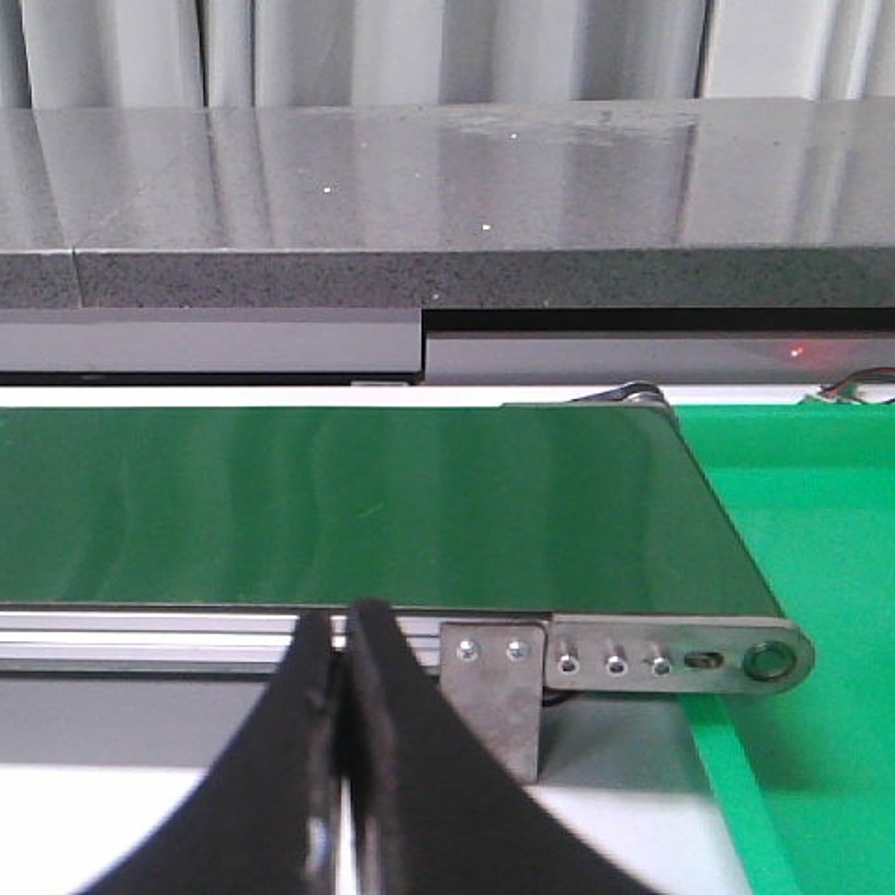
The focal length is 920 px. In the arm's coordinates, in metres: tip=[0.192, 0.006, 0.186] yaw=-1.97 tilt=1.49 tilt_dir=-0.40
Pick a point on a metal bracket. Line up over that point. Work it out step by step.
Metal bracket: at (493, 662)
Going straight down, the gripper lands: below the image
Offset right in the image ≈ 0.047 m
Offset up in the image ≈ 0.144 m
Image right, in the arm's axes = (cos(yaw), sin(yaw)) = (cos(-1.97), sin(-1.97)) = (-0.389, -0.921)
Image up, in the arm's axes = (-sin(yaw), cos(yaw)) = (0.921, -0.389)
Move = offset right * image right + offset up * image up = 0.047 * (-0.389, -0.921) + 0.144 * (0.921, -0.389) = (0.114, -0.099) m
Goal = tip + move = (0.192, 0.006) + (0.114, -0.099) = (0.306, -0.093) m
Distance to move = sqrt(0.114^2 + (-0.099)^2) = 0.151 m
Lined up before moving (within 0.02 m)? 0.151 >= 0.02, so no
